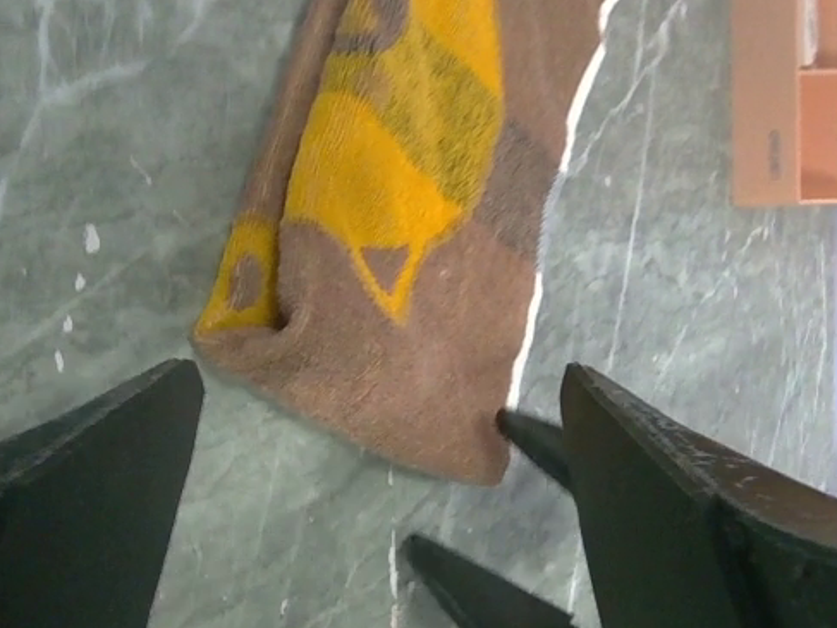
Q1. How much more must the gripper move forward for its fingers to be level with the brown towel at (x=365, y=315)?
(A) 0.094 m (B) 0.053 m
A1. B

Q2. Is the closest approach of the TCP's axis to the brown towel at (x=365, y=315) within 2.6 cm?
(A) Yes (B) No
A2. B

